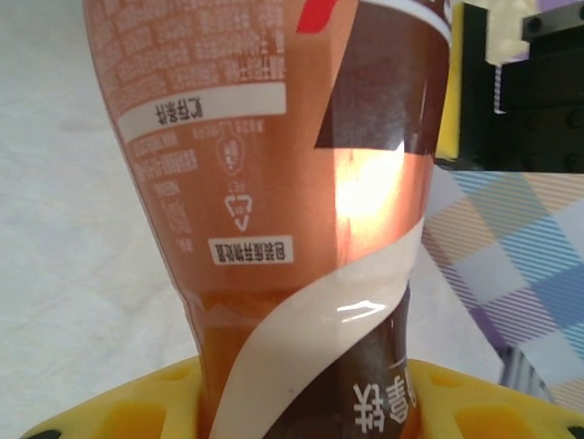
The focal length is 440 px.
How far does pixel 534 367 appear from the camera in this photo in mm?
723

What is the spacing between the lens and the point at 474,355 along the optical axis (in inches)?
24.26

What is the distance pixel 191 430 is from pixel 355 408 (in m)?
0.024

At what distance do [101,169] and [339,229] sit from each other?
1.170ft

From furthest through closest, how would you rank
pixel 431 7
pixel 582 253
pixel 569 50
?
pixel 582 253 > pixel 569 50 > pixel 431 7

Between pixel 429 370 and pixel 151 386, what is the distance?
5.1 cm

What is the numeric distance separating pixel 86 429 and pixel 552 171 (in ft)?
0.529

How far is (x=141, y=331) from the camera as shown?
324 millimetres

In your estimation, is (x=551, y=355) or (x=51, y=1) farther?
(x=551, y=355)

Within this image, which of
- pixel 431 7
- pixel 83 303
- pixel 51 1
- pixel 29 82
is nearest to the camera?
pixel 431 7

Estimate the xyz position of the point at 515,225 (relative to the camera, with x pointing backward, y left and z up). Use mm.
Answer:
(-665, -350, -9)

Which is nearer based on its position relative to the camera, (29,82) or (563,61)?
(563,61)

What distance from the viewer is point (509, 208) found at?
662mm

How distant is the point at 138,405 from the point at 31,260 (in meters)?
0.274

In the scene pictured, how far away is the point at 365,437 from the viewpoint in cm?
6.1

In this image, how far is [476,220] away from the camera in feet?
2.281

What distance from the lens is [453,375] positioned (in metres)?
0.079

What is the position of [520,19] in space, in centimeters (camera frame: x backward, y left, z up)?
(-31.0, -16.7, 14.7)

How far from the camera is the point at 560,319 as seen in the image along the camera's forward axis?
67.5 cm

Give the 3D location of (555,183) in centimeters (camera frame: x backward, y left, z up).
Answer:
(-61.7, -38.5, 5.2)

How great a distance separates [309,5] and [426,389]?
2.47 inches

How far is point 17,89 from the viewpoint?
354mm
